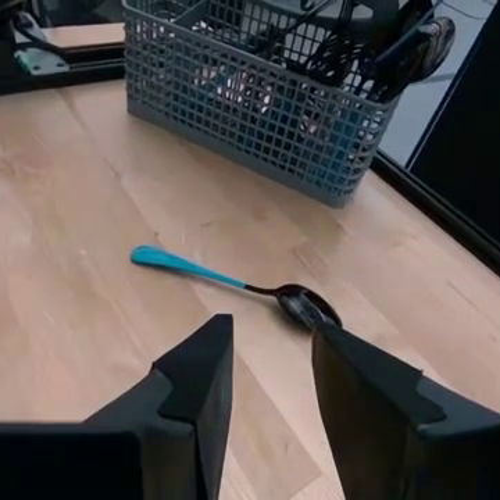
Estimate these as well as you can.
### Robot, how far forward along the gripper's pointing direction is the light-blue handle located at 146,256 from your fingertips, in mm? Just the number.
286

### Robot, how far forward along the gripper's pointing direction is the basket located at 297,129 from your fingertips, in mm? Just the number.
395

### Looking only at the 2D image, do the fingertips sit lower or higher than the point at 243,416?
higher

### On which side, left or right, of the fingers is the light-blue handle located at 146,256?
left

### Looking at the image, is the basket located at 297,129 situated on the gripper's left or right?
right

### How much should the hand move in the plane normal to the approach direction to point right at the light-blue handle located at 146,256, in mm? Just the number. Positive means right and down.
(-91, 91)

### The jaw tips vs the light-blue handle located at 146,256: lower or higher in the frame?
lower

